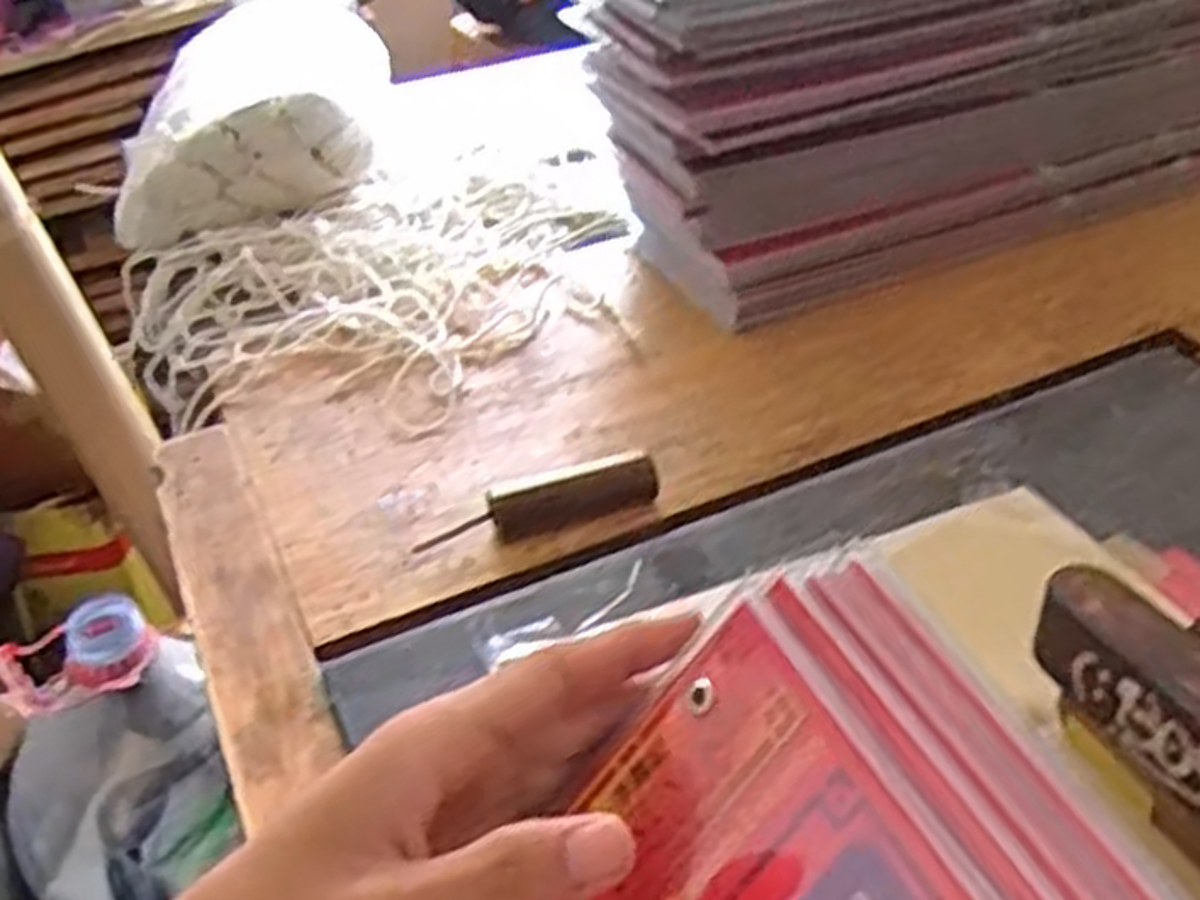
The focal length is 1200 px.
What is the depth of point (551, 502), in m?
0.45
